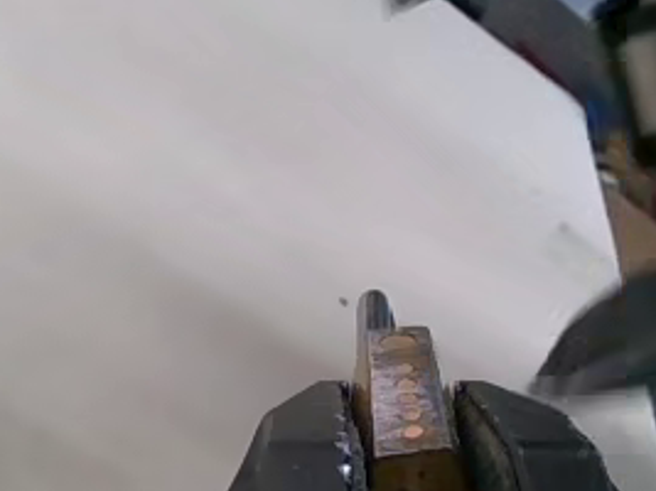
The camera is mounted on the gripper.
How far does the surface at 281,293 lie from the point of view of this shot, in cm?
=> Approximately 28.8 cm.
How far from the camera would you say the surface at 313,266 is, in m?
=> Approximately 0.312 m.
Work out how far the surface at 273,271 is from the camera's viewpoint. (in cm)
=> Approximately 29.4 cm.
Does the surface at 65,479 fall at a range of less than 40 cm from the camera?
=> Yes.
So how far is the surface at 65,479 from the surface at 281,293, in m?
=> Approximately 0.112 m.
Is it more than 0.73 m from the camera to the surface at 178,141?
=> No.
